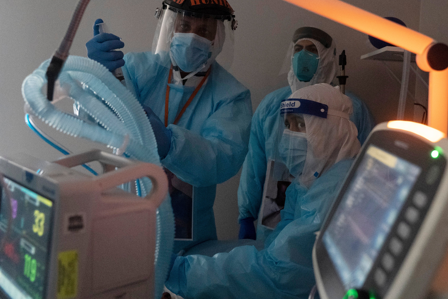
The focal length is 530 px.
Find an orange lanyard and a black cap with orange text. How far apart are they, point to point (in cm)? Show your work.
Orange lanyard: at (187, 102), depth: about 168.0 cm
Black cap with orange text: at (199, 1), depth: about 159.6 cm
Offset in the image plane: about 30.2 cm
Depth offset = 168.0 - 159.6 = 8.4 cm
Total distance = sqrt(offset in the image plane^2 + depth offset^2) = sqrt(30.2^2 + 8.4^2) = 31.3 cm
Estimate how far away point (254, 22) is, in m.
2.229
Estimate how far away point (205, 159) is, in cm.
148.3
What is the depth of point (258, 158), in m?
1.903
